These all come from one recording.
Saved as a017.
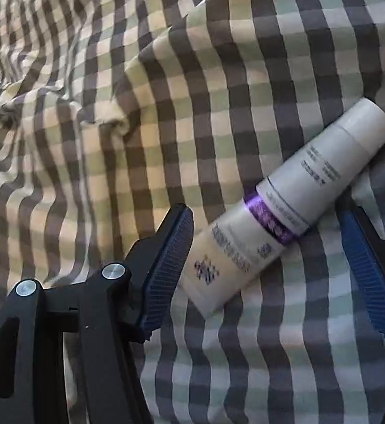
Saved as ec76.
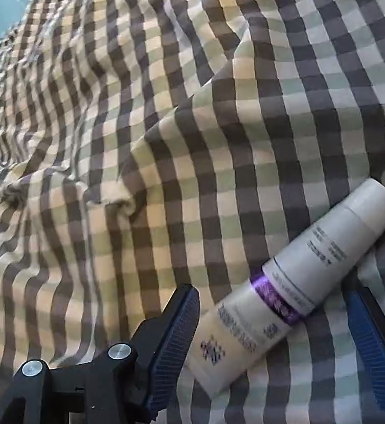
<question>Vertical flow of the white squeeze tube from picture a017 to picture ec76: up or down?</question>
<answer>down</answer>
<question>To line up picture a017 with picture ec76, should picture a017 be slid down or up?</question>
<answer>down</answer>
